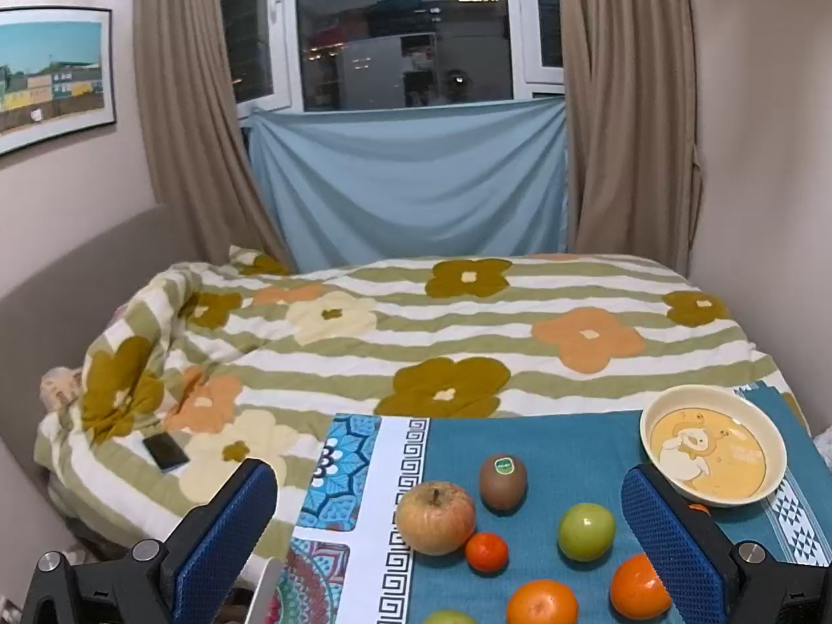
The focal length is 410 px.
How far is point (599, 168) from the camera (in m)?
1.371
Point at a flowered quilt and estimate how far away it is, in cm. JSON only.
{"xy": [454, 339], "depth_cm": 103.2}
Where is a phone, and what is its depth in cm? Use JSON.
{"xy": [166, 452], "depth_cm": 71.2}
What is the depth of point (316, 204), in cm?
159.2
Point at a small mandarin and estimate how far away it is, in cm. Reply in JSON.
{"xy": [487, 551], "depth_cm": 32.9}
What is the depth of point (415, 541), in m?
0.331
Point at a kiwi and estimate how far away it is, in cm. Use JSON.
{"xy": [502, 482], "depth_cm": 39.0}
